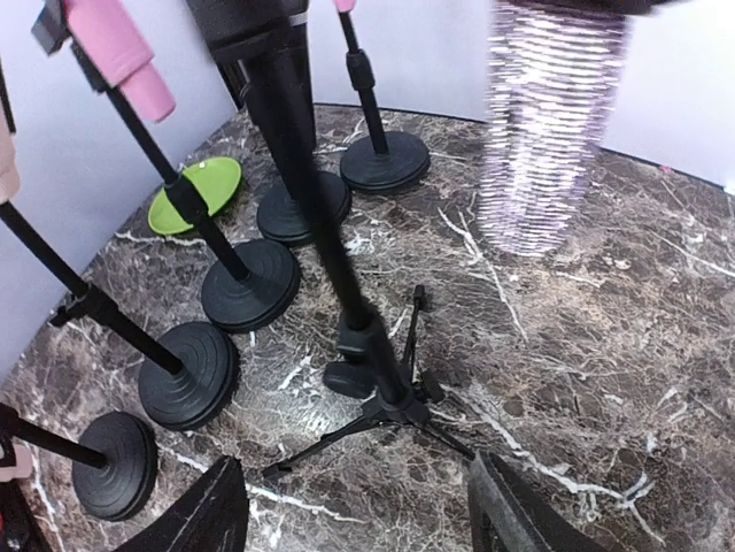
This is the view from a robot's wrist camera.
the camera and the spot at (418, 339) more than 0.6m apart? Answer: no
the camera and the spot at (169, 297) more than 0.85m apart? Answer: no
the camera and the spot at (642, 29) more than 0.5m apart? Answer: no
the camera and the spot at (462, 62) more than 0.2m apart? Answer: yes
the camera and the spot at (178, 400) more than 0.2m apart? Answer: yes
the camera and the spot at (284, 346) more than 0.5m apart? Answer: no
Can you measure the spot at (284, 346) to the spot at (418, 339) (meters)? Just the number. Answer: 0.120
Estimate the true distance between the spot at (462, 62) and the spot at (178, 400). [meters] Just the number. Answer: 0.503
